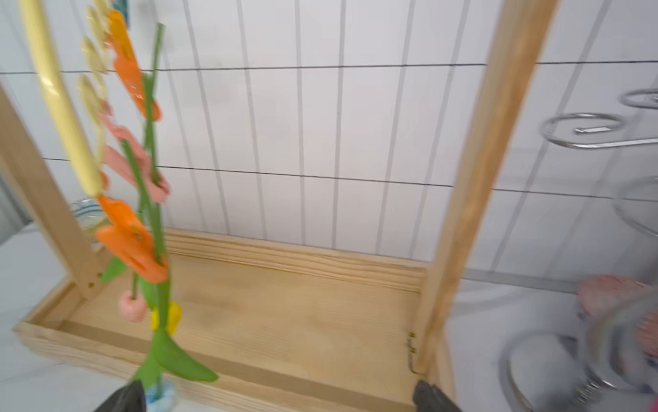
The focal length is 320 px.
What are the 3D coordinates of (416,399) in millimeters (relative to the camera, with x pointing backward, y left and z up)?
(-99, -25, -54)

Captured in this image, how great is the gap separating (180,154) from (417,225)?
0.44m

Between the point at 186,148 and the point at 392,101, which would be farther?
the point at 186,148

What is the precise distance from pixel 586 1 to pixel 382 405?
0.46 meters

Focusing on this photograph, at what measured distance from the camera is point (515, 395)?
40.1cm

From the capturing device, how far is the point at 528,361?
0.43m

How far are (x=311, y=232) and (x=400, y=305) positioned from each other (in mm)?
208

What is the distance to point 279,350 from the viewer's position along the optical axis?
0.44 meters

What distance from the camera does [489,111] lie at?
0.24 metres

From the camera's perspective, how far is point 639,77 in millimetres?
401

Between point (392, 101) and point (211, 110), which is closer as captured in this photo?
point (392, 101)

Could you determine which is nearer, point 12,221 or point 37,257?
point 37,257

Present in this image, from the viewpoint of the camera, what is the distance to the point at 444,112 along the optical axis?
1.528 ft

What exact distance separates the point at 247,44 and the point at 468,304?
490mm

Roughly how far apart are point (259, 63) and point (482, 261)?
454mm

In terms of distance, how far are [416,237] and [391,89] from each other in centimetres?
23.2

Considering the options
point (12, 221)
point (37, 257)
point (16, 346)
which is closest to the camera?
point (16, 346)

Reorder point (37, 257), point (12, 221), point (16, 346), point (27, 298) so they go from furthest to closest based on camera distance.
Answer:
point (12, 221) → point (37, 257) → point (27, 298) → point (16, 346)

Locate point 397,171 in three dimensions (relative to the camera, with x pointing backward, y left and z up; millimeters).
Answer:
(-524, -100, 49)

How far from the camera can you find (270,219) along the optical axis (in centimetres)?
62.4

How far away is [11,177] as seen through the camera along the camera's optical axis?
350 mm

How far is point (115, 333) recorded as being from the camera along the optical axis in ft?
1.44

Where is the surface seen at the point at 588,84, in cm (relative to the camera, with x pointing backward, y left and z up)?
(-41.4, -28.2, 12.4)
